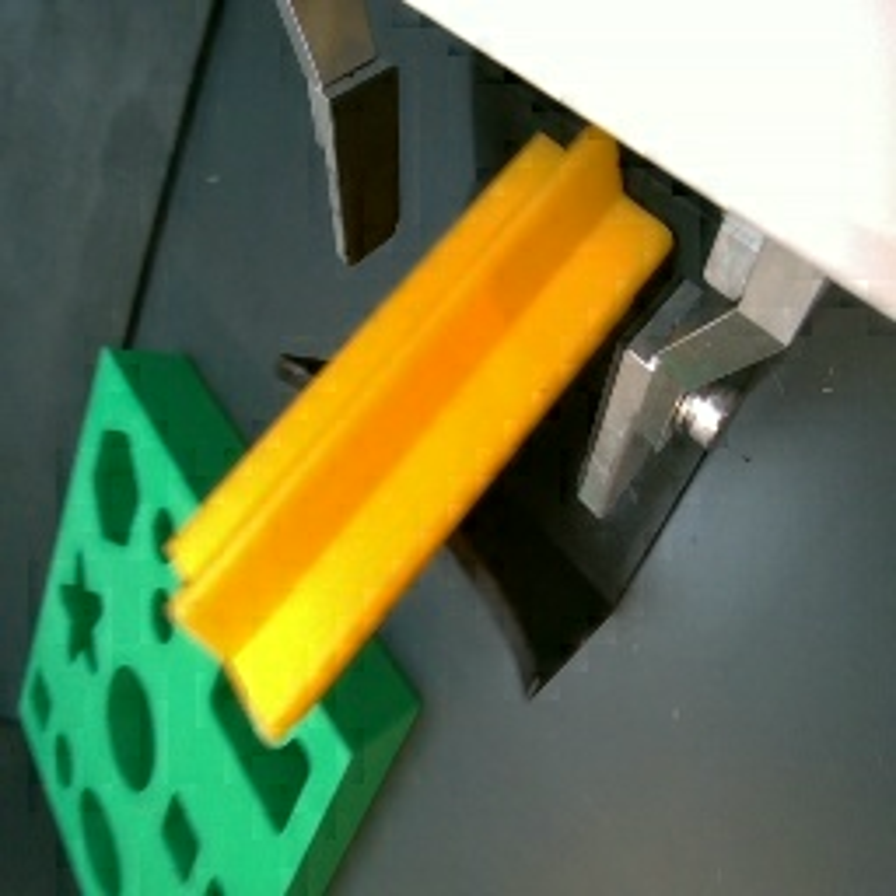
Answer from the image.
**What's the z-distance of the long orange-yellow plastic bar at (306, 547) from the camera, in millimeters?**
139 millimeters

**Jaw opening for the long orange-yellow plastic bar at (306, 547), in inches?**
2.1 inches

